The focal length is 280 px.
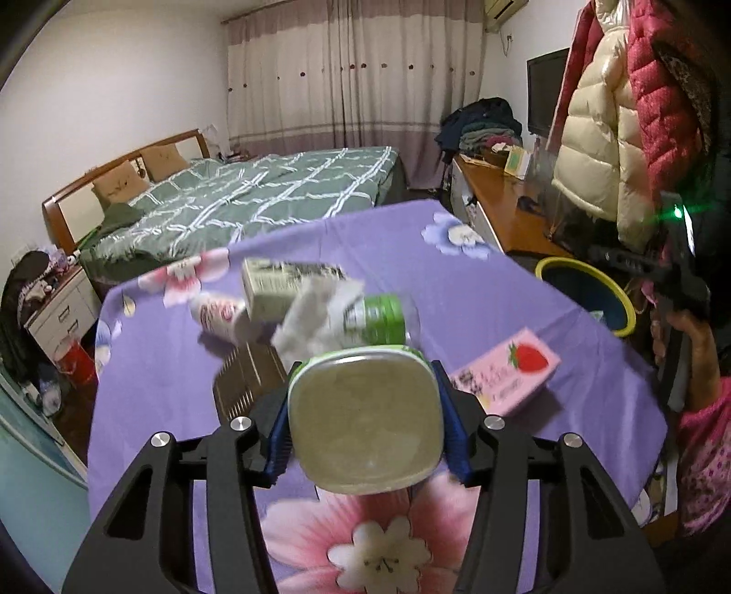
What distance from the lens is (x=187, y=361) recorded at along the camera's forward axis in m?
0.26

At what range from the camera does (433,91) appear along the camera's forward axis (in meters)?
2.26

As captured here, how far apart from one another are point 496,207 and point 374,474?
3.947ft

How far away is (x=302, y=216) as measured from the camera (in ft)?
3.10

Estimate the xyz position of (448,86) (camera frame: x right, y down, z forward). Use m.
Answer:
(0.892, -2.261, 2.221)

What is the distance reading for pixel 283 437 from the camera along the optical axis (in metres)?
0.08

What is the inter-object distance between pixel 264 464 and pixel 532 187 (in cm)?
176.8

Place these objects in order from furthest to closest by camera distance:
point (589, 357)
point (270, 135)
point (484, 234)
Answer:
point (270, 135) > point (484, 234) > point (589, 357)

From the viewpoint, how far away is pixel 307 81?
2.37 meters

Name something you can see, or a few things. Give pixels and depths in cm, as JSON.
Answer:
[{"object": "purple table", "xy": [457, 293], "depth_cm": 33.3}]

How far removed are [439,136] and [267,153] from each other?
2012 mm

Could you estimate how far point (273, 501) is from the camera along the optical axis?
0.16 meters

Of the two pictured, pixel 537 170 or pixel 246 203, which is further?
pixel 537 170

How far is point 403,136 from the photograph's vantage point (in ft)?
8.56

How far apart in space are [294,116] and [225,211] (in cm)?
230.3

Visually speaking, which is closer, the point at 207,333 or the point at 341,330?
the point at 341,330

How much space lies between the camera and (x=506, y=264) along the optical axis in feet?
1.24

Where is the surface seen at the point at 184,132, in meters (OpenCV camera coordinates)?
(-1.834, -1.724, 2.057)
